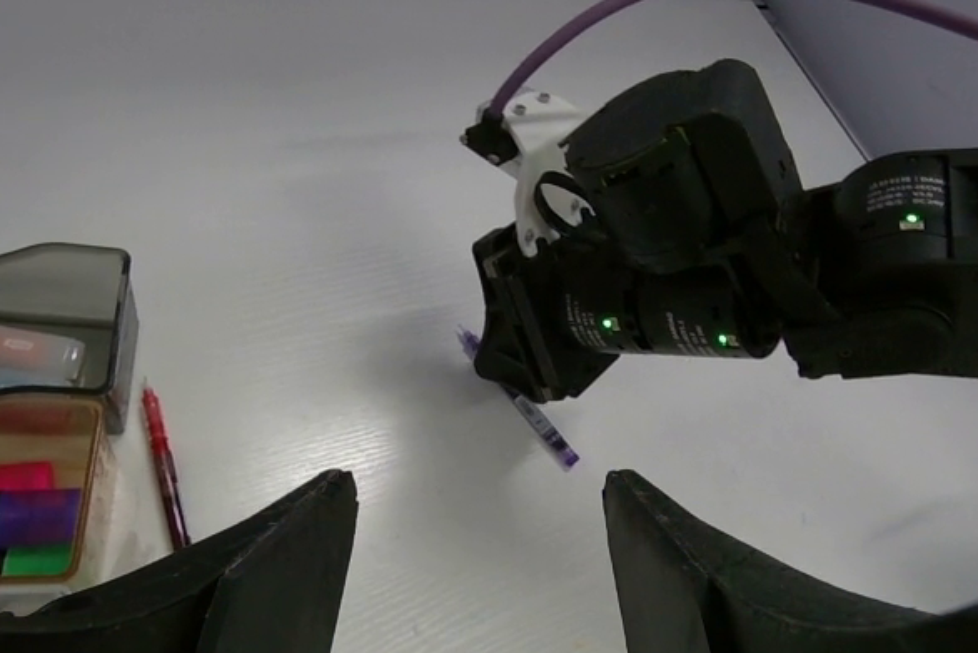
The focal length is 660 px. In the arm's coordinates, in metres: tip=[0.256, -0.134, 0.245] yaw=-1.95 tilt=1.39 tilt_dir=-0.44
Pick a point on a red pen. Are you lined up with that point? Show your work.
Red pen: at (152, 410)
Spot straight below the gripper: (349, 639)
Offset right in the image ≈ -0.120 m
Offset up in the image ≈ 0.110 m
Image right, in the arm's axes = (cos(yaw), sin(yaw)) = (cos(-1.95), sin(-1.95)) = (-0.370, -0.929)
Image up, in the arm's axes = (-sin(yaw), cos(yaw)) = (0.929, -0.370)
Move = offset right × image right + offset up × image up = -0.120 × (-0.370, -0.929) + 0.110 × (0.929, -0.370) = (0.147, 0.071) m
New position = tip + move = (0.256, -0.134) + (0.147, 0.071) = (0.403, -0.063) m
Distance to move = √(0.147² + 0.071²) = 0.163 m
Lined up (within 0.02 m)? 0.163 ≥ 0.02, so no
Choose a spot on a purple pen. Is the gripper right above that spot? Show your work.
Purple pen: at (544, 430)
Spot straight below the gripper: (349, 639)
Offset right in the image ≈ 0.113 m
Offset up in the image ≈ 0.139 m
Image right, in the arm's axes = (cos(yaw), sin(yaw)) = (cos(-1.95), sin(-1.95)) = (-0.370, -0.929)
Image up, in the arm's axes = (-sin(yaw), cos(yaw)) = (0.929, -0.370)
Move = offset right × image right + offset up × image up = 0.113 × (-0.370, -0.929) + 0.139 × (0.929, -0.370) = (0.087, -0.156) m
New position = tip + move = (0.256, -0.134) + (0.087, -0.156) = (0.343, -0.290) m
Distance to move = √(0.087² + (-0.156)²) = 0.179 m
Lined up (within 0.02 m)? 0.179 ≥ 0.02, so no
